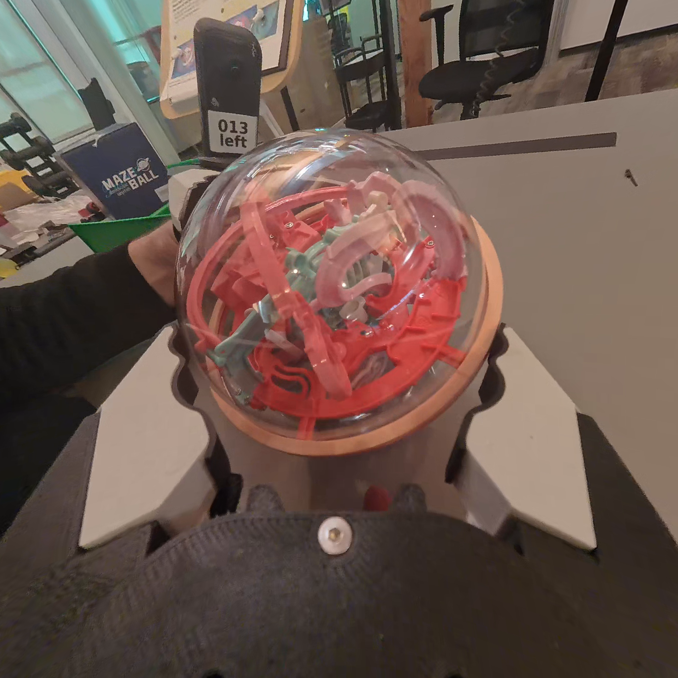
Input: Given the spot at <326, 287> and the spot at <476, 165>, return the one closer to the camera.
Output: the spot at <326, 287>
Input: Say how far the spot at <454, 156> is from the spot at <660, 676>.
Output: 57.4 cm
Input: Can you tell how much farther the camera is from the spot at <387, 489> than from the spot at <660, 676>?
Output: 13.7 cm
